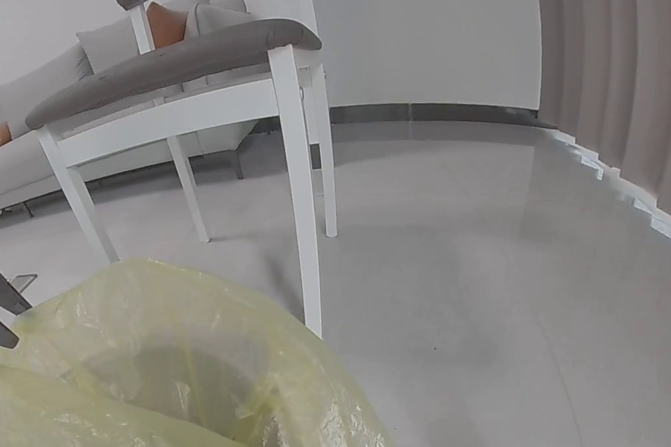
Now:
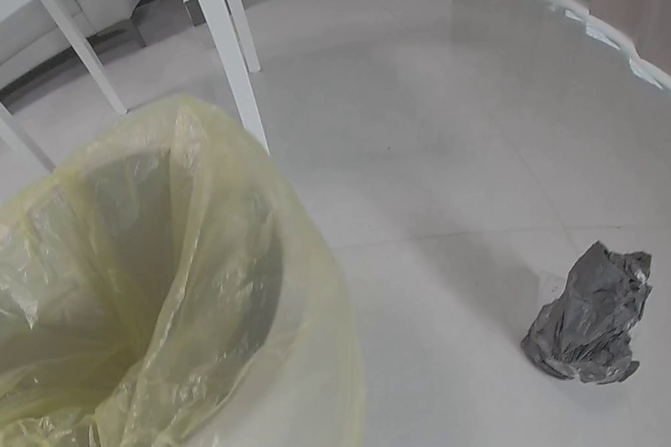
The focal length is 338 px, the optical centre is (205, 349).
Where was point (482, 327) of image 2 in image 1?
out of view
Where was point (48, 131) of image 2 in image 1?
[134, 231]
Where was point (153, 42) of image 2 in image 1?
[249, 176]
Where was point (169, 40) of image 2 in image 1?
[263, 179]
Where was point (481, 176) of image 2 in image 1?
[516, 392]
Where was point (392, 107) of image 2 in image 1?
[447, 303]
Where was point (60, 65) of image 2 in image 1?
[158, 173]
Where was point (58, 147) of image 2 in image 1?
[138, 252]
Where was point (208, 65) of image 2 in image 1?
[290, 217]
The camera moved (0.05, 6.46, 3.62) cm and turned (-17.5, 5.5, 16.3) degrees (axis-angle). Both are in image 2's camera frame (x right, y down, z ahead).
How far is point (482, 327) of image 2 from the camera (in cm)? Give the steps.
Same point in image 1: out of view, so can't triangulate
Estimated depth ≈ 30.0 cm
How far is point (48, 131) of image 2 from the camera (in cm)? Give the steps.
Same point in image 1: (134, 231)
Lens distortion: too large to triangulate
Estimated depth ≈ 88.2 cm
